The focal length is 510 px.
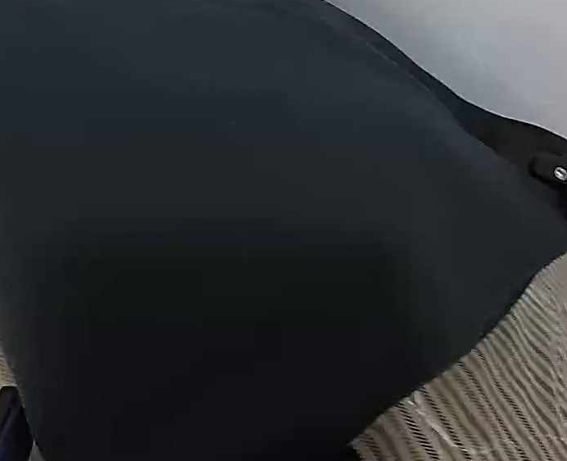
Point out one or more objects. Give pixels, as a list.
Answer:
- garment [197,207]

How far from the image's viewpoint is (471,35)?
1.940ft

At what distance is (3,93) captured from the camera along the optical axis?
12.5 cm

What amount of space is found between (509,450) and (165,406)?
166 millimetres

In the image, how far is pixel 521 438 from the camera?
19.5cm

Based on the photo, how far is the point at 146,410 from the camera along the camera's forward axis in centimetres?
8.9

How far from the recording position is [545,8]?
0.509m

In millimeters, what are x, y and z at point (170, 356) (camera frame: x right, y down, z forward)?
(-22, 25, 95)

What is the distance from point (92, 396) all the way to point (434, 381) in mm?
148

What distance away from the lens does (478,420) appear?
0.191 m

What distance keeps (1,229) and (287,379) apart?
0.237ft

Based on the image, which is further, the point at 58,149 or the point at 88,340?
the point at 58,149

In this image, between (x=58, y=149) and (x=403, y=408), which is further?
(x=403, y=408)

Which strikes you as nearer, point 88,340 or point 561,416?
point 88,340

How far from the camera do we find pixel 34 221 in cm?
10.4

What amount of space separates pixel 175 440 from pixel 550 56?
612 mm

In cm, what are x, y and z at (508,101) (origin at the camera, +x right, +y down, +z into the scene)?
(29.1, -16.1, 58.3)

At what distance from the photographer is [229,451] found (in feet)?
0.289
